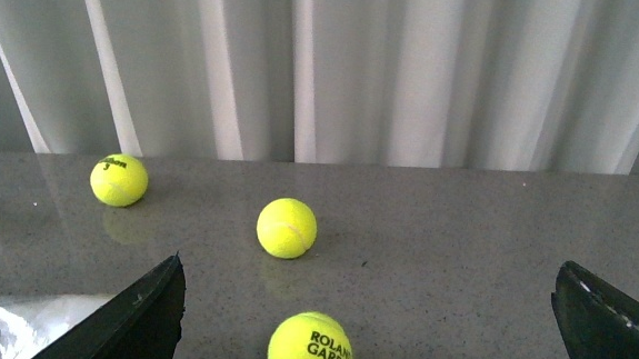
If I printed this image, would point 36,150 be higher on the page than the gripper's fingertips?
yes
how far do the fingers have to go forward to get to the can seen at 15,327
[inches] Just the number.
6.6
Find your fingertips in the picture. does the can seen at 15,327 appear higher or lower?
lower
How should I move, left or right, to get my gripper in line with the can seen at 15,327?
left
